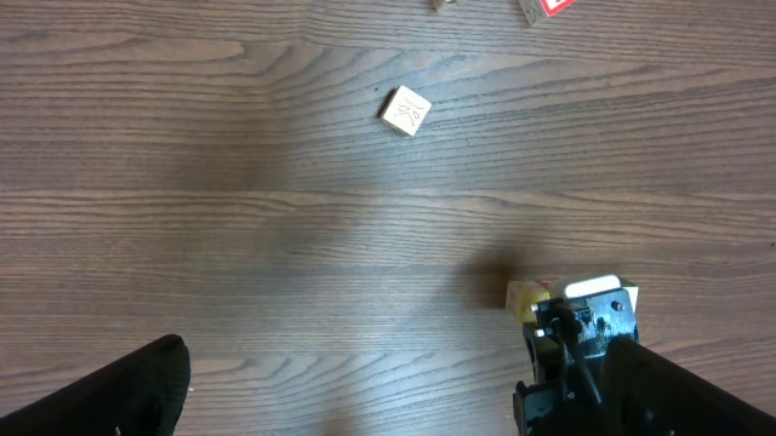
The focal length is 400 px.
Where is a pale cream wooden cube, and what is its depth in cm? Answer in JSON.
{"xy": [408, 107], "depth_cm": 31.5}
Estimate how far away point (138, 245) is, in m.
0.340
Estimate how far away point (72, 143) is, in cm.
31.7
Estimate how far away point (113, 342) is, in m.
0.354
